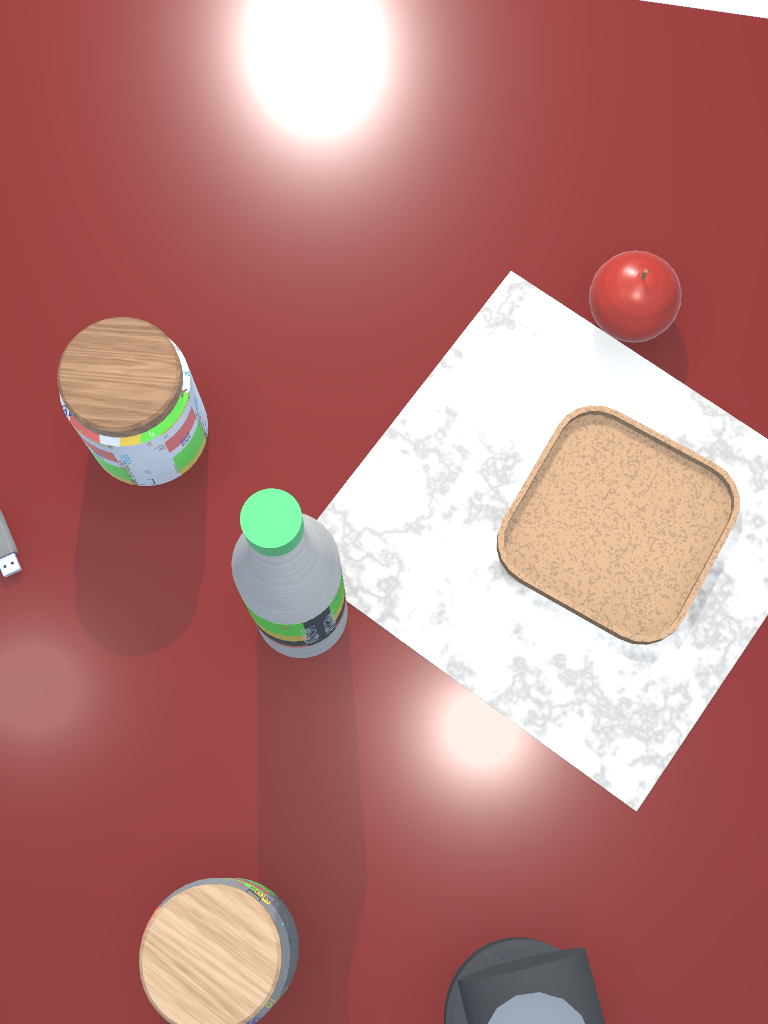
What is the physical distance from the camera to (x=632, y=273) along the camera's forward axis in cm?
84.9

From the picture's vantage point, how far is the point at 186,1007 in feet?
2.252

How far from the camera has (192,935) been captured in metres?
0.696

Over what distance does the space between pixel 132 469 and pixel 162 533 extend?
0.178 ft

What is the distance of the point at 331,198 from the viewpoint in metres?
0.928

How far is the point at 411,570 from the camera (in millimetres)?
852

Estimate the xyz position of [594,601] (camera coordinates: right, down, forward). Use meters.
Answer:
(0.138, 0.059, 0.842)

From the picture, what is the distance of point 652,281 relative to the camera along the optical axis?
847 mm

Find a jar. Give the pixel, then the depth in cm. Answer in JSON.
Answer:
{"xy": [133, 401], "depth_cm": 77.0}

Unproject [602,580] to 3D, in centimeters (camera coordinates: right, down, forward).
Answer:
(14.4, 4.5, 84.6)

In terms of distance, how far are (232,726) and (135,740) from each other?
0.062m

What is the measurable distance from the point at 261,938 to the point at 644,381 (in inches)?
17.62

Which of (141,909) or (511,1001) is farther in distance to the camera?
(141,909)

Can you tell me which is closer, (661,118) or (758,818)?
(758,818)

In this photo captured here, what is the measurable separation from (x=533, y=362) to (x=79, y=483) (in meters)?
0.322

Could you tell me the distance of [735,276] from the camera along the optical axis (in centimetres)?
91.0

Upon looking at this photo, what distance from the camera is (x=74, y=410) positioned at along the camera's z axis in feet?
2.523
